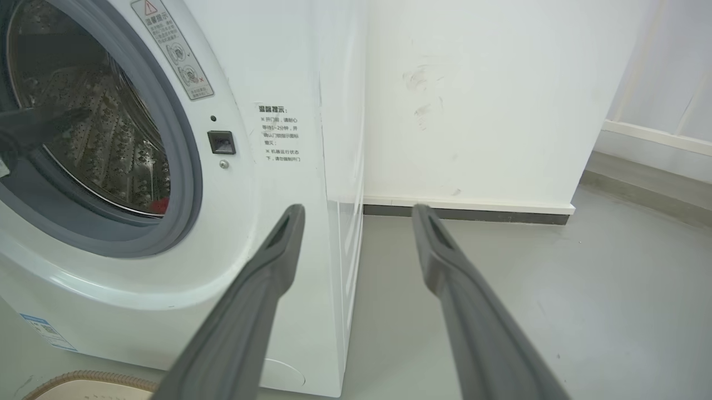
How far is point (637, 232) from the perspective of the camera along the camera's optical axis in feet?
2.881

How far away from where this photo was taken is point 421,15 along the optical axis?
2.225 feet

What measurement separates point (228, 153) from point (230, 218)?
0.079 metres

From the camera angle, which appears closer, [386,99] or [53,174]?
[53,174]

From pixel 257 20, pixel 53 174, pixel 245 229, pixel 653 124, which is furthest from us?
pixel 653 124

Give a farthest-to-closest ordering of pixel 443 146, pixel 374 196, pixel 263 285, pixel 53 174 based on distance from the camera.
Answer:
pixel 374 196, pixel 443 146, pixel 53 174, pixel 263 285

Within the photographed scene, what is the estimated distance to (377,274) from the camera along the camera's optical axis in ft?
2.475

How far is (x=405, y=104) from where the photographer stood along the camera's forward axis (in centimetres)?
79.3

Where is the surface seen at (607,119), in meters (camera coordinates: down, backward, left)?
(-0.340, -1.174, -1.124)

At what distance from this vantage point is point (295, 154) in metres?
0.232

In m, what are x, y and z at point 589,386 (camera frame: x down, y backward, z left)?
(0.363, -0.493, -0.447)

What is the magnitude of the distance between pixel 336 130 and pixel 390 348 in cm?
49.7

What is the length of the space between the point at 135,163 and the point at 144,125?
0.357ft

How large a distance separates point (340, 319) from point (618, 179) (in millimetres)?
1359

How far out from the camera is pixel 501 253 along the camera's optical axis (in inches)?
32.17

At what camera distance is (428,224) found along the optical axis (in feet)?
0.320

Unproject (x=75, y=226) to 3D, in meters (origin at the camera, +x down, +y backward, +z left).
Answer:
(0.042, -0.365, 0.387)

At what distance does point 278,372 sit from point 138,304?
0.237 metres

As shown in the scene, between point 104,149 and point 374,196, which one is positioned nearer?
point 104,149

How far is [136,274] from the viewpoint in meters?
0.381

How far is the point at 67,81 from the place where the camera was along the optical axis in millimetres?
506

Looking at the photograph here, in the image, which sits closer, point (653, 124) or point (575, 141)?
point (575, 141)

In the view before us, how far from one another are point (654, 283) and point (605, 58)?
0.618 metres
